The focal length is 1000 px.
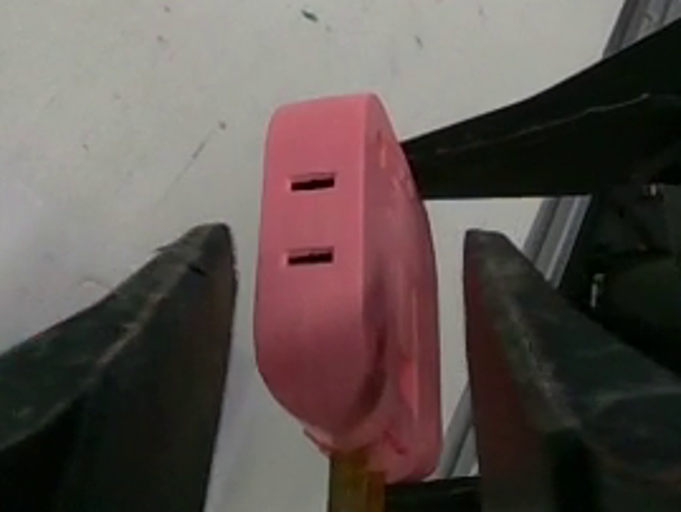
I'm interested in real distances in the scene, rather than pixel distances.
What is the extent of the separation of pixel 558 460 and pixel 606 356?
0.091ft

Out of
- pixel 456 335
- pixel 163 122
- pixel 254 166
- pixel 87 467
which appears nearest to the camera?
pixel 87 467

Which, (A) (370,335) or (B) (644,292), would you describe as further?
(B) (644,292)

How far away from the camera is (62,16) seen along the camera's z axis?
0.28 meters

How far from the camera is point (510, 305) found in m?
0.11

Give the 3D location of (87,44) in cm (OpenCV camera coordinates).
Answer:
(-7.4, -6.2, 28.8)

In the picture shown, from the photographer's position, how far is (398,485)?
0.597 ft

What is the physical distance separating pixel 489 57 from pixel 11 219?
0.869ft

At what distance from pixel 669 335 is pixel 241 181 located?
0.21 metres

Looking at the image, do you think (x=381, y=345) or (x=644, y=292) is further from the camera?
(x=644, y=292)

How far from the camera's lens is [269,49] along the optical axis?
341 millimetres

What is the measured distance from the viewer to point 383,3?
15.31 inches

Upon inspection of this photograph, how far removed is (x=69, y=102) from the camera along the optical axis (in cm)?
28.3

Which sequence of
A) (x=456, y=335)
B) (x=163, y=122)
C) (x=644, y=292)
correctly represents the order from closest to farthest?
1. (x=163, y=122)
2. (x=456, y=335)
3. (x=644, y=292)

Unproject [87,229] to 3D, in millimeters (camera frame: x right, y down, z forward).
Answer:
(-71, -8, 285)

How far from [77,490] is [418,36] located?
346 millimetres

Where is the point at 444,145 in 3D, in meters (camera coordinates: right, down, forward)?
(0.020, -0.021, 0.191)

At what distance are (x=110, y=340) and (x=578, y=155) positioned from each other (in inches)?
4.76

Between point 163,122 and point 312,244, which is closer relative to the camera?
point 312,244

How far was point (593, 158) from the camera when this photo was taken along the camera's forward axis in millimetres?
197

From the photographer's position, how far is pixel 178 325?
0.12m

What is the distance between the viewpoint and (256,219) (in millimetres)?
333
